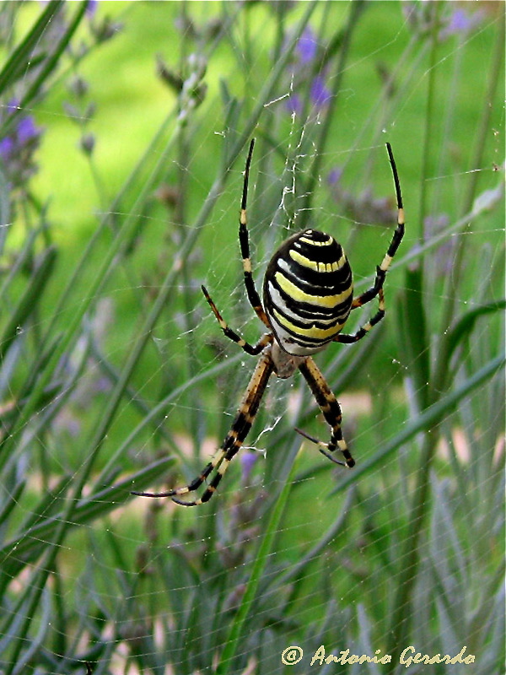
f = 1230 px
Q1. Work out how far the spider at <294, 329> is from the spot at pixel <430, 439>. Reply in plain English.
A1. I get 0.020 m.

Q2. Which is the closer of the two, the spot at pixel <261, 190> or the spot at pixel <15, 555>? Reply in plain English.
A2. Pretty sure it's the spot at pixel <15, 555>.

Q3. Does the spider at <294, 329> sit beyond the 0.093 m mark from the camera? Write 1 for yes and 0 for no.
A3. 1

